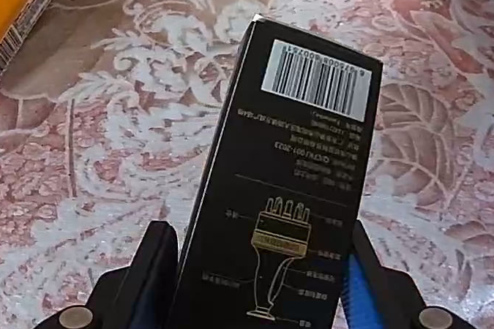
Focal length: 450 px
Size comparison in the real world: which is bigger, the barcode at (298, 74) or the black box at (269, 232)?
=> The black box.
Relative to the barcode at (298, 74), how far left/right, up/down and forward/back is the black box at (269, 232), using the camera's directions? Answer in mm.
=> 8 millimetres to the left, 36 millimetres down and 13 millimetres back.
